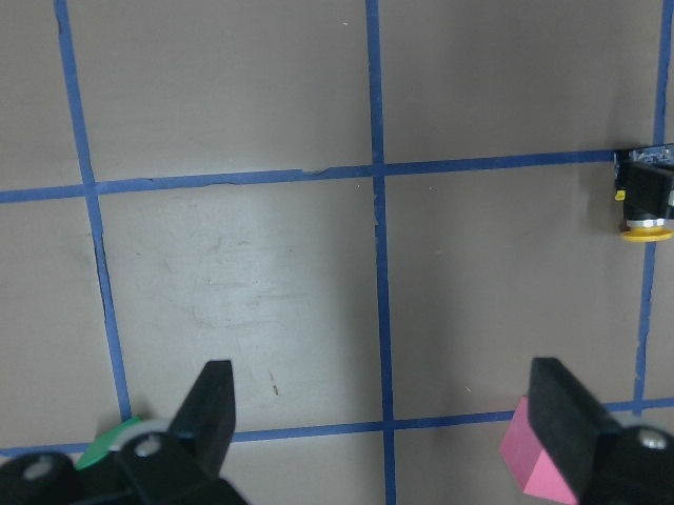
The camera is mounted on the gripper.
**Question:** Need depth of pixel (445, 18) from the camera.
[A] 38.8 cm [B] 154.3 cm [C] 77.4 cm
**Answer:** A

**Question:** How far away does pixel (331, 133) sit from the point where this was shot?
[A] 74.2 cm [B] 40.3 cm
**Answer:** B

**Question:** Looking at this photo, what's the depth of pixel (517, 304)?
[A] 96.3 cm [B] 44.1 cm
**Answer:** B

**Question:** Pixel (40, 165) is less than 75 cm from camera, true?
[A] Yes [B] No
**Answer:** A

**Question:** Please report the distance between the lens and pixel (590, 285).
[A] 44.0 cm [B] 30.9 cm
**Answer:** A

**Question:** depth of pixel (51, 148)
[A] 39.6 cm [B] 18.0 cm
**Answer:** A

